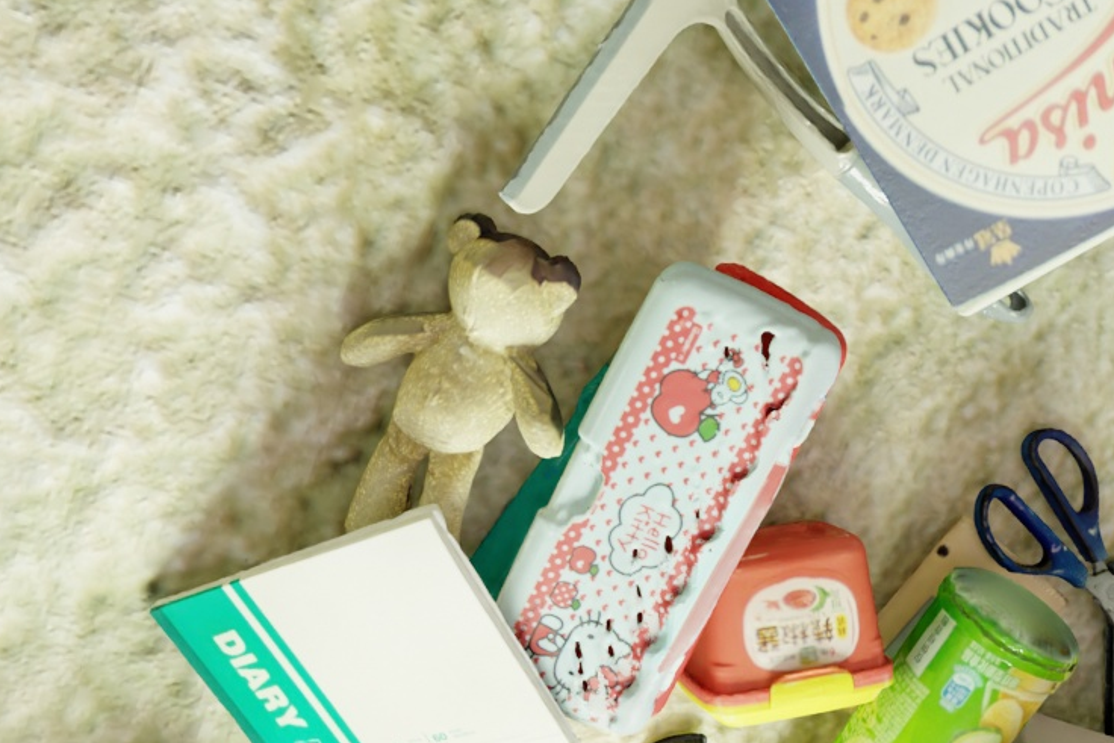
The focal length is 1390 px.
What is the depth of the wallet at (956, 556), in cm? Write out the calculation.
Endpoints: (878, 620), (1072, 590)
Physical size: about 10.0 cm
Size in the image = sqrt((1072 - 878)^2 + (620 - 590)^2) = 196 px
Depth = focal length * physical size / size in the image = 1390 * 10.0 / 196 = 70.9 cm
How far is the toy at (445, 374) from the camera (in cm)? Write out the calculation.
Endpoints: (458, 217), (458, 535)
Physical size: about 13.2 cm
Size in the image = 535 - 217 = 318 px
Depth = focal length * physical size / size in the image = 1390 * 13.2 / 318 = 57.7 cm
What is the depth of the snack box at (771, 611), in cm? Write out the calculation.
Endpoints: (677, 677), (891, 677)
Physical size: about 9.9 cm
Size in the image = 891 - 677 = 214 px
Depth = focal length * physical size / size in the image = 1390 * 9.9 / 214 = 64.3 cm
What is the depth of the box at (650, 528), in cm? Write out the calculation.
Endpoints: (769, 283), (551, 696)
Physical size: about 19.2 cm
Size in the image = sqrt((769 - 551)^2 + (696 - 283)^2) = 467 px
Depth = focal length * physical size / size in the image = 1390 * 19.2 / 467 = 57.1 cm
